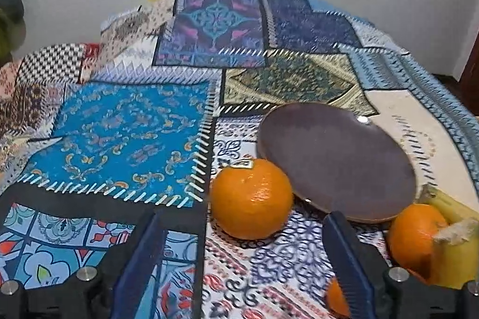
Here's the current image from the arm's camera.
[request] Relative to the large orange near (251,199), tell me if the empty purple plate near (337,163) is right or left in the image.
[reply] right
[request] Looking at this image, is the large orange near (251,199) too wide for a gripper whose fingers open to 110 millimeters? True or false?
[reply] false
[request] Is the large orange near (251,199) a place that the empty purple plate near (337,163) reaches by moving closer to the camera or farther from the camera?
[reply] closer
